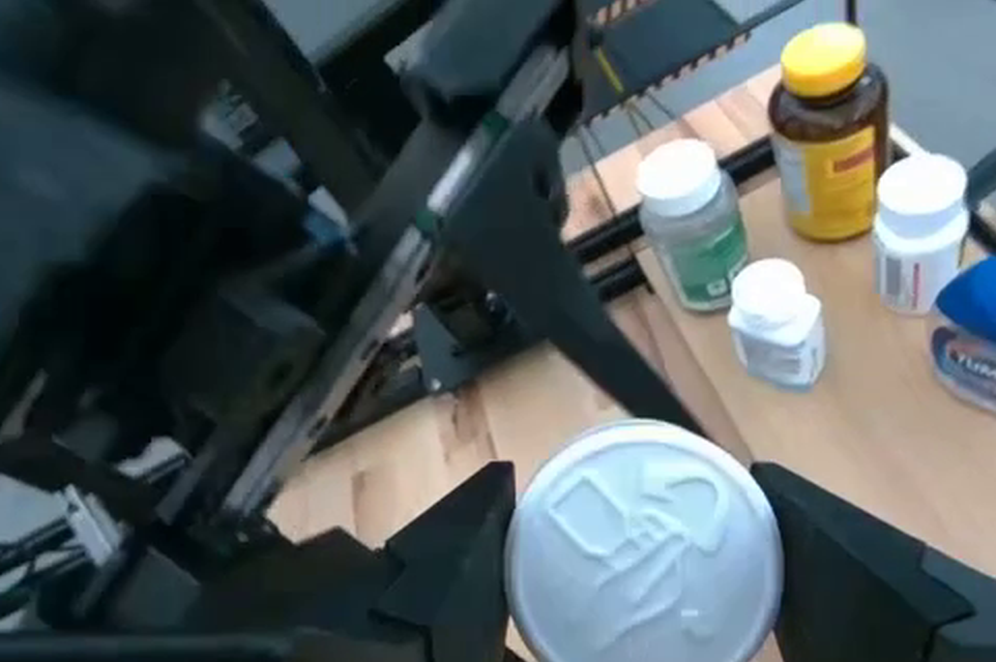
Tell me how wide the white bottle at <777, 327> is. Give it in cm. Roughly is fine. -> 5 cm
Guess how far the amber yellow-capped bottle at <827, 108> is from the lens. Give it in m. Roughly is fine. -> 0.41 m
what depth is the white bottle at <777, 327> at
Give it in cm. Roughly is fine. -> 39 cm
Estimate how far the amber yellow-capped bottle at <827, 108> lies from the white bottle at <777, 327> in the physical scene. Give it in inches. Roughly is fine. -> 6 in
